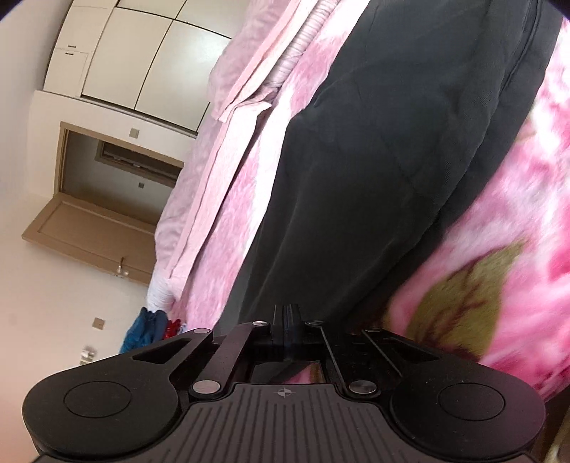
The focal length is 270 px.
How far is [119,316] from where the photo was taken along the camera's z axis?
72.74 inches

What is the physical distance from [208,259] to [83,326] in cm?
172.8

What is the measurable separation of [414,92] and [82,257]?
2.601m

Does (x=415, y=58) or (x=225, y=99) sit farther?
(x=225, y=99)

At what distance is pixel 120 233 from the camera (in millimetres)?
2352

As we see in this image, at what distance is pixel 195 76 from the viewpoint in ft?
6.034

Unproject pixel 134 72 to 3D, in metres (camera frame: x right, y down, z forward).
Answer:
(-1.326, -1.516, 1.661)

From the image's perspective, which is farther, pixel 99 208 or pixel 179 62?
pixel 99 208

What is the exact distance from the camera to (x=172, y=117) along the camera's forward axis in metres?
2.037

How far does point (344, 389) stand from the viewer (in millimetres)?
57

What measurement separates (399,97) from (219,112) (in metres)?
0.676

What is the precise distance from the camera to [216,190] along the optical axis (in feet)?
2.556

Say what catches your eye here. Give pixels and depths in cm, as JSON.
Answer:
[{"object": "open wooden door", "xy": [96, 228], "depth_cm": 218.9}]

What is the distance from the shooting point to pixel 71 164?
248.0 centimetres

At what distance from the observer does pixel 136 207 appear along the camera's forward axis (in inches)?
147.75

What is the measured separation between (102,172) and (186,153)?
2.069 metres

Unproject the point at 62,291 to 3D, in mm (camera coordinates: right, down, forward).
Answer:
(-1904, 395, 1631)

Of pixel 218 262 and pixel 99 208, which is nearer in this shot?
pixel 218 262
